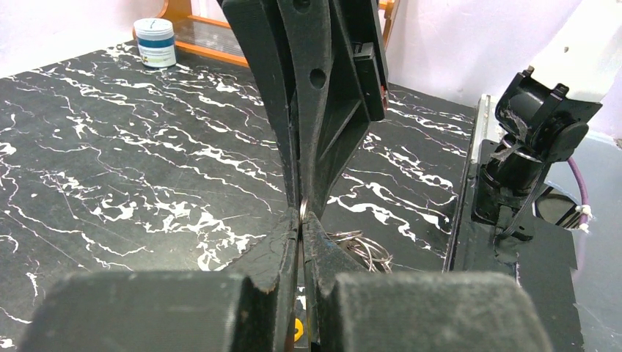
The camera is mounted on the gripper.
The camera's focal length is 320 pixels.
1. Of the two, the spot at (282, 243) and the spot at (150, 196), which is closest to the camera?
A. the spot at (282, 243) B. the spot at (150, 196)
A
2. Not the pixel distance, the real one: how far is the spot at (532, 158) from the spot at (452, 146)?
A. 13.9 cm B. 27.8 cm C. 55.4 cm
A
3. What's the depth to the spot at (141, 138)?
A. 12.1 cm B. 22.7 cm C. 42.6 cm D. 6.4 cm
C
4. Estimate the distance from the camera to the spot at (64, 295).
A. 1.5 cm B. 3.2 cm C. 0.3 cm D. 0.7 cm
B
